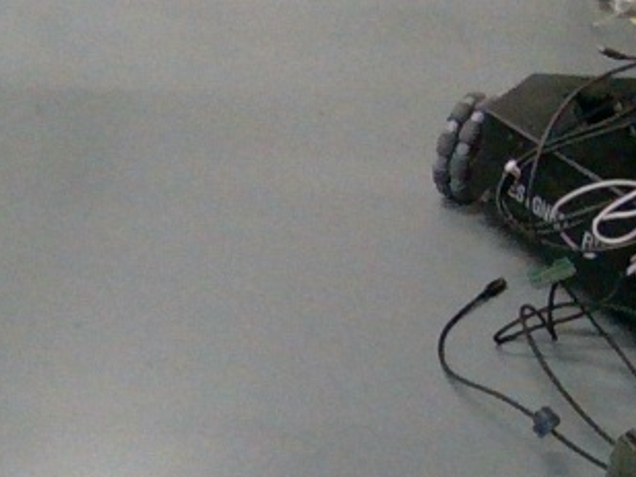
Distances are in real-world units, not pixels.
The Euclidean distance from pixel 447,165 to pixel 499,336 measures 29.0 cm.
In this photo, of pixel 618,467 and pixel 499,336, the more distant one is pixel 499,336.
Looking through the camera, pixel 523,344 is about 92.8 cm away.
